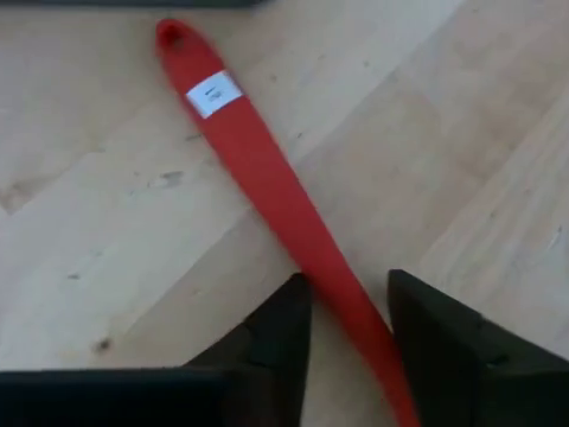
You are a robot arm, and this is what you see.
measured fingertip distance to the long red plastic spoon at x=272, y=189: 3.4 centimeters.
